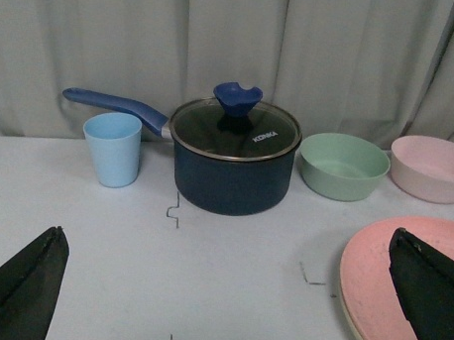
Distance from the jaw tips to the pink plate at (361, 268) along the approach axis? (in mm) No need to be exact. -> 213
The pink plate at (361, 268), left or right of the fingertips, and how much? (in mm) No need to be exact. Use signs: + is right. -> 175
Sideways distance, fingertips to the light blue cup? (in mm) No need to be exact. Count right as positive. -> -95
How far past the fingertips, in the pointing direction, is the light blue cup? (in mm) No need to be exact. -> 364
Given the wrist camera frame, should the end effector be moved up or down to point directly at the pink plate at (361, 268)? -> down
